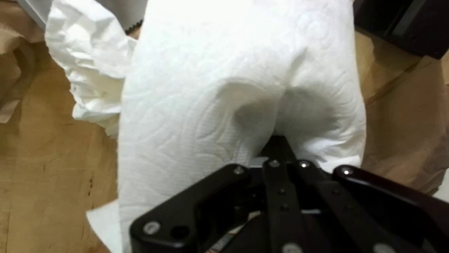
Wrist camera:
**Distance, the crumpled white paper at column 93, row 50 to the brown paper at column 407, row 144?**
34.2 cm

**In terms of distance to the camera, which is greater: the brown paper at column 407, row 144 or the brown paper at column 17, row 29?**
the brown paper at column 407, row 144

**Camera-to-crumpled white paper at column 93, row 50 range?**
12.6 cm

